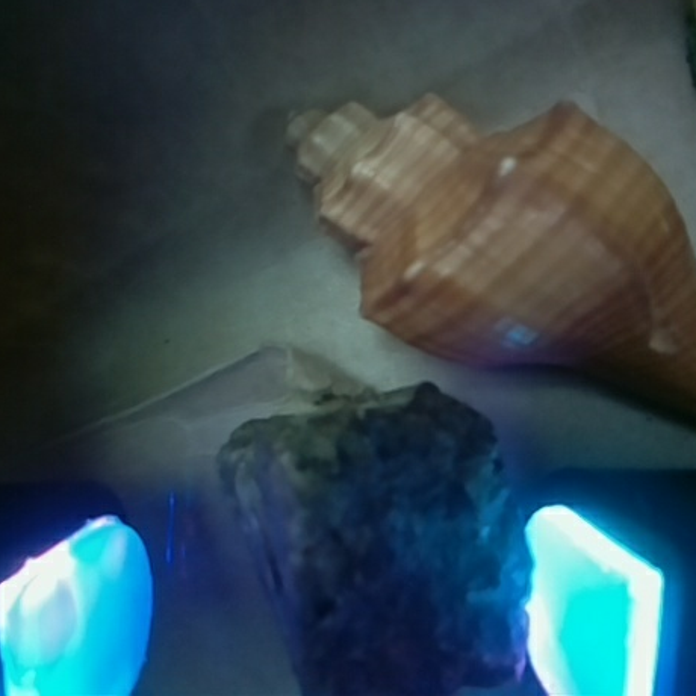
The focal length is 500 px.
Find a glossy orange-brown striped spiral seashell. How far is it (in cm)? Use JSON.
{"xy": [527, 273], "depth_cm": 4.7}
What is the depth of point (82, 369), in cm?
7.9
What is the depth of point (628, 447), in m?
0.06
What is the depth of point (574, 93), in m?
0.07
